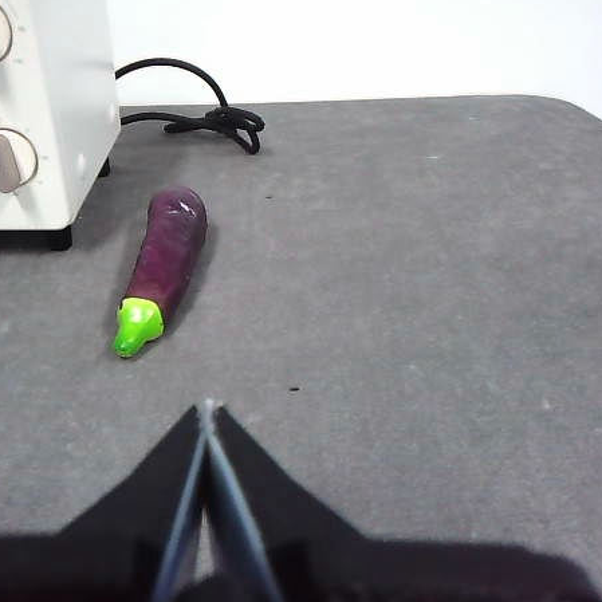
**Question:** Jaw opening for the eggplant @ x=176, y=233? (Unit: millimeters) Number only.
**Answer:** 35

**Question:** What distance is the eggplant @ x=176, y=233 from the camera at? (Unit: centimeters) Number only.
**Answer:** 39.0

